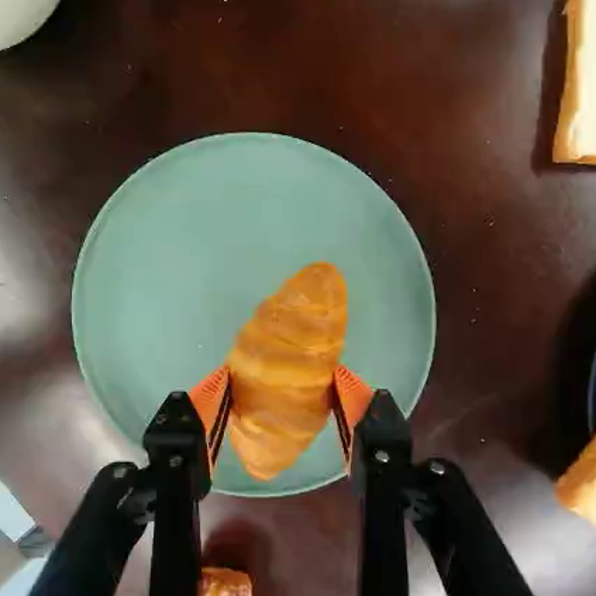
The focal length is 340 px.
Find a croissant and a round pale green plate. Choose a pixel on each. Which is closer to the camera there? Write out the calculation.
Croissant: pixel (283, 358), depth: about 15.9 cm
Round pale green plate: pixel (205, 231), depth: about 22.9 cm
Compare the depths: 15.9 < 22.9
Answer: croissant
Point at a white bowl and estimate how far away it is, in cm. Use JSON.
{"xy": [13, 3], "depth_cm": 18.3}
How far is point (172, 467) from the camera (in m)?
0.121
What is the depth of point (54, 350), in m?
0.264
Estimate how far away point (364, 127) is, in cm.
22.0
